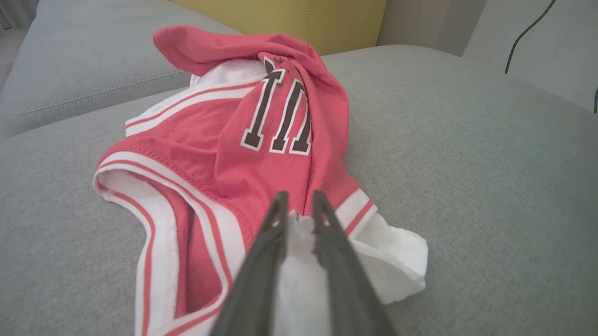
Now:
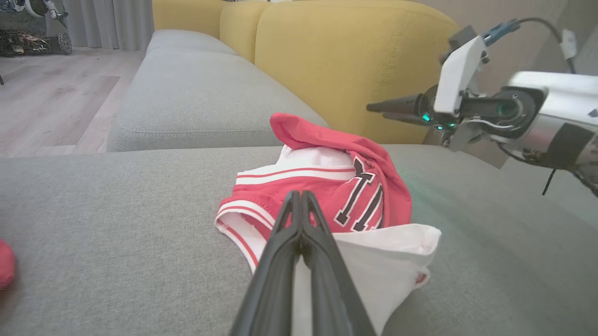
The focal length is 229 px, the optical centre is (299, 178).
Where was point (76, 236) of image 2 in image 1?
out of view
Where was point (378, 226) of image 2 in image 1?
[302, 134]
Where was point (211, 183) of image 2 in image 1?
[100, 145]
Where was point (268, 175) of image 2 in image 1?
[161, 113]
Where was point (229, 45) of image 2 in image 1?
out of view
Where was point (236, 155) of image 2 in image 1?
[138, 105]
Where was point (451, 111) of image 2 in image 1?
out of view
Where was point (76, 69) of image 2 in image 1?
out of view
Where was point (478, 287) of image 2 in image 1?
[440, 182]
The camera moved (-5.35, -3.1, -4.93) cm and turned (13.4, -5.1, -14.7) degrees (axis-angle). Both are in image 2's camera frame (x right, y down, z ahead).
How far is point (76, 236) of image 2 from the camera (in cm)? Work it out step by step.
Match in image 1: out of view, so can't triangulate
Depth by eye ≈ 19.0 cm
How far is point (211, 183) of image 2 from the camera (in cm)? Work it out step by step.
Match in image 1: (100, 145)
Lens distortion: too large to triangulate
Depth by eye ≈ 28.1 cm
